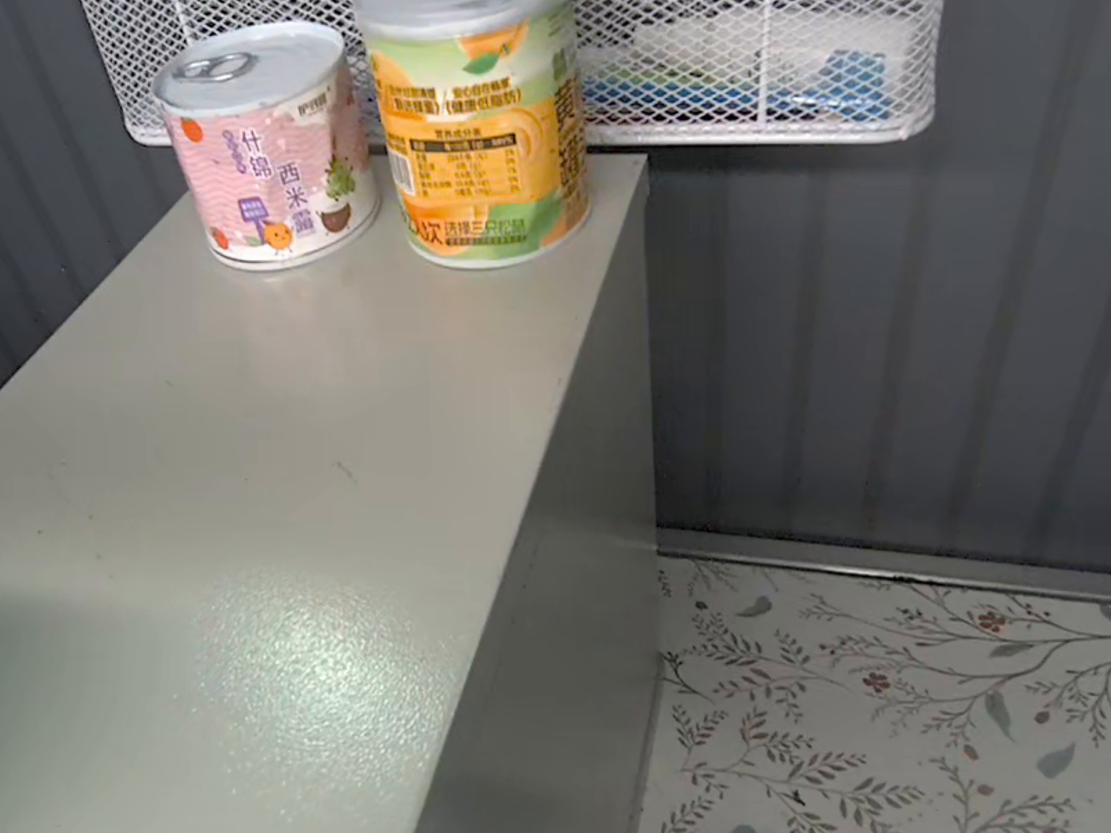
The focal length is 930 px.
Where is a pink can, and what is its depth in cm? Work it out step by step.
Position in the image: (253, 89)
Edges: (240, 30), (304, 262)
Apparent size = sqrt((304 - 240)^2 + (262 - 30)^2) = 241 px
Actual size ≈ 9.1 cm
Distance from the camera = focal length * actual size / apparent size = 930 * 9.1 / 241 = 35.1 cm
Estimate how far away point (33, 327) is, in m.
0.805
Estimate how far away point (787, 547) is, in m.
0.694
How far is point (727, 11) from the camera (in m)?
0.367
